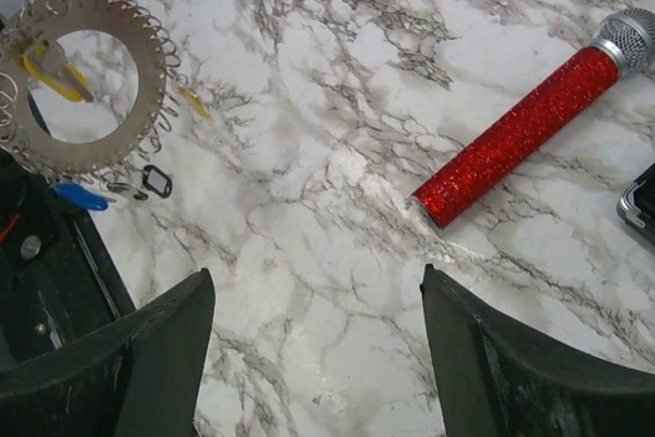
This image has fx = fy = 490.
- in camera coordinates (x right, y up, z backward), what is the position of the red cylinder? use centimeters.
= (19.2, 10.8, -37.6)
